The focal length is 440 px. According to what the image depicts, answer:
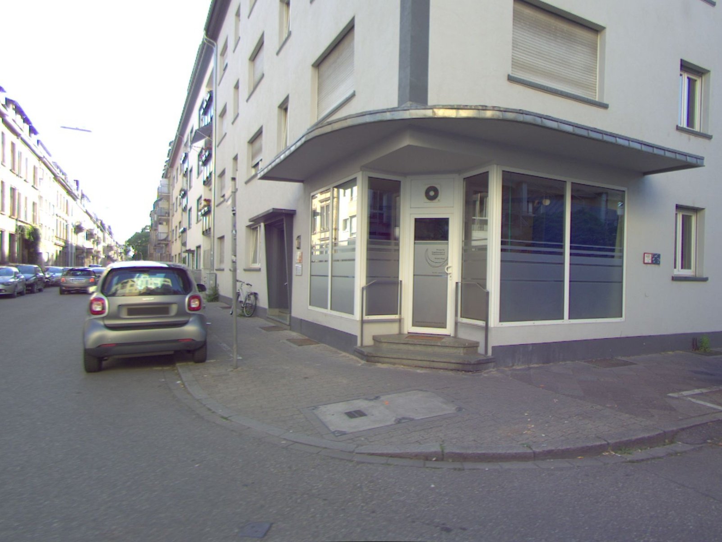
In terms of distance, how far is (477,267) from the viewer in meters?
7.14

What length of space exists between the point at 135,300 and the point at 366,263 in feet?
11.6

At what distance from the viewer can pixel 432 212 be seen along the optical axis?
7633mm

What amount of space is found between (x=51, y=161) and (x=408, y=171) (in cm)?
6167

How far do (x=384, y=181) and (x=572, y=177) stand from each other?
137 inches

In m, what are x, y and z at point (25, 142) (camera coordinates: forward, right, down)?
(40.50, -29.61, -10.86)

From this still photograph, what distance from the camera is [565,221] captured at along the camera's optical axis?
24.4 feet

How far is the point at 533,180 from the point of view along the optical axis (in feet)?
28.0

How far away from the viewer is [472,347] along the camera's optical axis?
6969 millimetres

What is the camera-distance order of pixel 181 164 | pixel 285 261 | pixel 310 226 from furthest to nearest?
1. pixel 181 164
2. pixel 285 261
3. pixel 310 226

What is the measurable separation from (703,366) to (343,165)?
6797 mm

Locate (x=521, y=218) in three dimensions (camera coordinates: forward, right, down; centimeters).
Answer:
(1126, 413, -130)

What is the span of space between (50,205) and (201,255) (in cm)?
3936

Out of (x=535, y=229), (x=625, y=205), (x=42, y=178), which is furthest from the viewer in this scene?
(x=42, y=178)

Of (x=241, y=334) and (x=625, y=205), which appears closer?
(x=625, y=205)

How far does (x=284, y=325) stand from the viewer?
10799 millimetres

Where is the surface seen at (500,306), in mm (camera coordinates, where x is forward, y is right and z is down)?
(6860, 2184, 535)

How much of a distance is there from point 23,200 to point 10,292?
24854mm

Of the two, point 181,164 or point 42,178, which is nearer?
point 181,164

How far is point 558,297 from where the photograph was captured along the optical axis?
24.2ft

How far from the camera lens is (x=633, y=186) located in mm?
8212

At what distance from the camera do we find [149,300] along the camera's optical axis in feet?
21.6

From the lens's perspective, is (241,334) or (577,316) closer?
(577,316)
